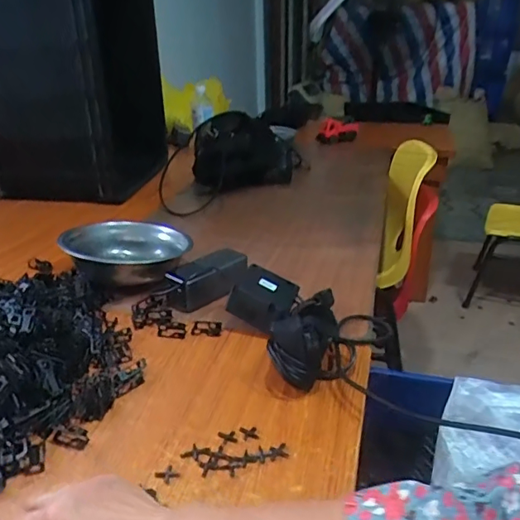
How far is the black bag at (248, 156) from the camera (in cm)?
134.3
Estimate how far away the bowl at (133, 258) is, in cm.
83.1
